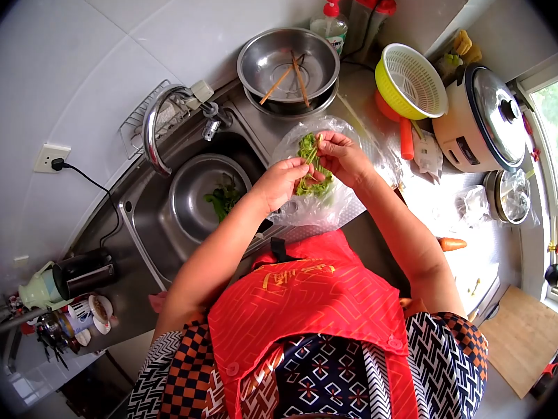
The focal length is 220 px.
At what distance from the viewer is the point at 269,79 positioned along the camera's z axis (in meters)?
0.476

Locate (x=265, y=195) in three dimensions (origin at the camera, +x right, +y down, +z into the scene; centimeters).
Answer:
(-2.2, -2.4, 36.0)

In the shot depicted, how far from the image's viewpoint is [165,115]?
36.5 cm

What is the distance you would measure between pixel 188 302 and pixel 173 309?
25 mm

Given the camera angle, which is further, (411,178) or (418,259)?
(411,178)

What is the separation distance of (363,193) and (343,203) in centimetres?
8.8

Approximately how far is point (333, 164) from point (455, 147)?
0.384 metres

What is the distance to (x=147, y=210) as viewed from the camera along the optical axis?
0.705 m

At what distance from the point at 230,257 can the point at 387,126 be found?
1.808 ft

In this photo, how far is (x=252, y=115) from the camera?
0.594m

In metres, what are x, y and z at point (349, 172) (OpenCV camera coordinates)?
(0.127, -0.067, 0.370)

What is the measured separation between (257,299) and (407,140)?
484 mm

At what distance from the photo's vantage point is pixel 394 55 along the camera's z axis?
1.308ft

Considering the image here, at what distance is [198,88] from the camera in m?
0.362

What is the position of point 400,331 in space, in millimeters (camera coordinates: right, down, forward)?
(132, 131, 176)

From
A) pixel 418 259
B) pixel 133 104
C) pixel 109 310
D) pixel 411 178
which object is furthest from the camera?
pixel 109 310

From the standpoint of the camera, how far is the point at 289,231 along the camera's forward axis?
0.573 meters

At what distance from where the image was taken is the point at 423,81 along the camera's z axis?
1.389 ft

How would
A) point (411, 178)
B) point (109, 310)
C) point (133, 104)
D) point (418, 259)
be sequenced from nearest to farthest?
point (418, 259), point (133, 104), point (411, 178), point (109, 310)

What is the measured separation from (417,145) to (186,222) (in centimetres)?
81.0

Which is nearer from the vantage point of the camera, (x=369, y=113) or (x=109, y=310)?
(x=369, y=113)

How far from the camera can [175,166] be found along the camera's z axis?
698mm
